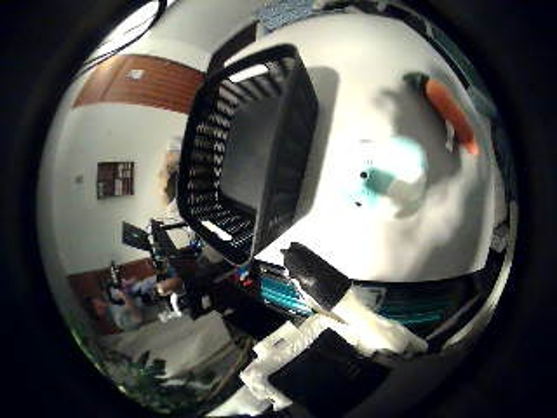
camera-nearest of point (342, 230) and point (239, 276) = point (342, 230)
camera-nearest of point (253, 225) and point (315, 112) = point (315, 112)
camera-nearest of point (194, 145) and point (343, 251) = point (343, 251)
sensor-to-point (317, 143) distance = 239 millimetres
